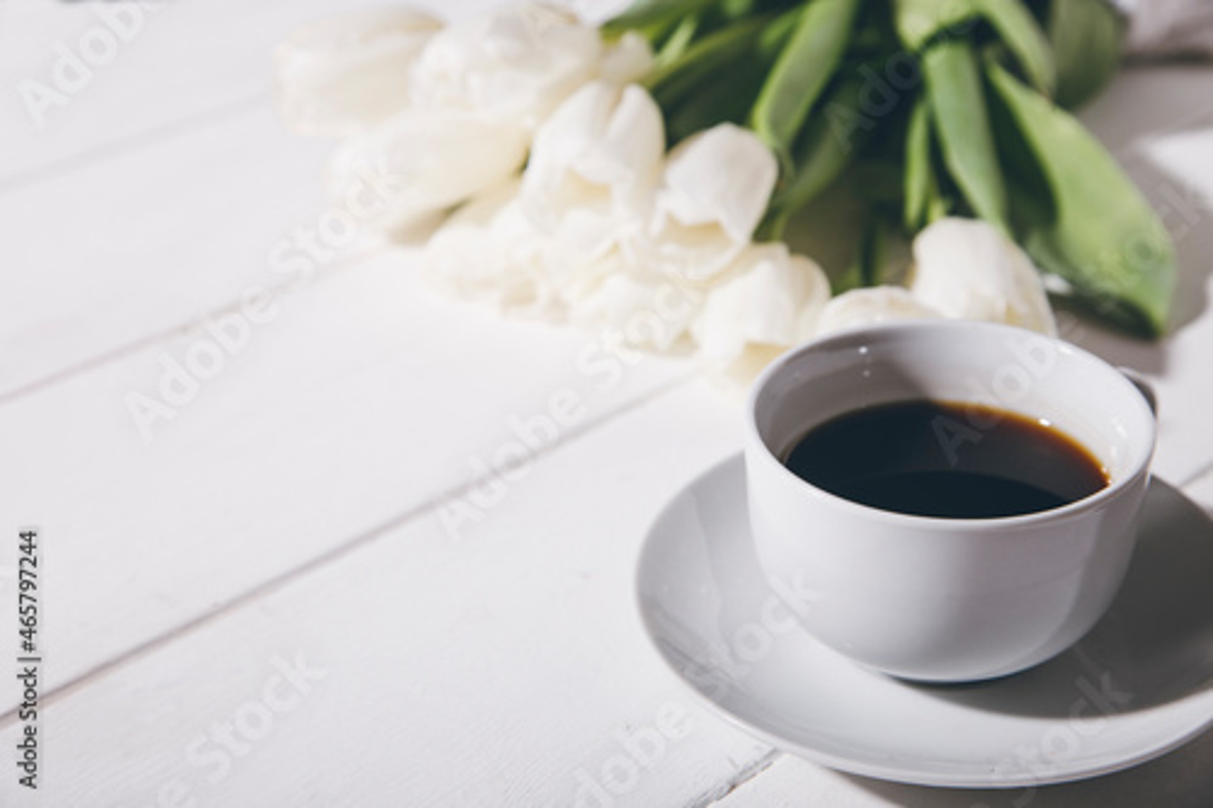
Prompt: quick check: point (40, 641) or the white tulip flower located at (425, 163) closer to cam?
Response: point (40, 641)

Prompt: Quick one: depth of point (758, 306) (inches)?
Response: 25

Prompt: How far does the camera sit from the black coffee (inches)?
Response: 21

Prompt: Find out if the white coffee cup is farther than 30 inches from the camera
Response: nope

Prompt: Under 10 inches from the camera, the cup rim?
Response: nope

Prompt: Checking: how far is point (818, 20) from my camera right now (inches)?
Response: 29

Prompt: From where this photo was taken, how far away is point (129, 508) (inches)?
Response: 25

